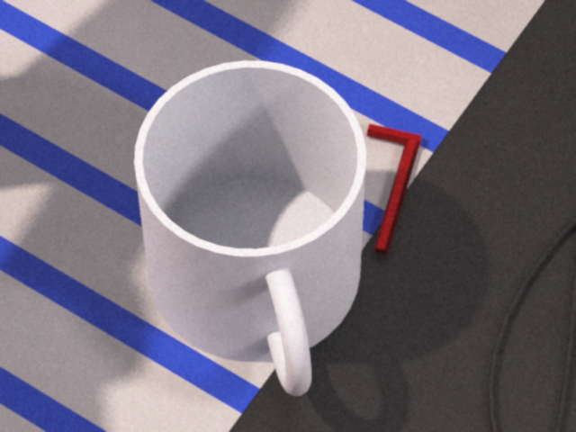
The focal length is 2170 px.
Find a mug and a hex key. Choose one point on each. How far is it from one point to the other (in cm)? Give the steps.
Mug: at (253, 192), depth ≈ 92.2 cm
Hex key: at (399, 181), depth ≈ 92.3 cm
Difference across the image ≈ 6.2 cm
Depth difference = 92.3 - 92.2 = 0.1 cm
Total distance = sqrt(difference across the image^2 + depth difference^2) = sqrt(6.2^2 + 0.1^2) = 6.2 cm
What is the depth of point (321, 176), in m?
0.903
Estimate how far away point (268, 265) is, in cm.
81.8
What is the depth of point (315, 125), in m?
0.874
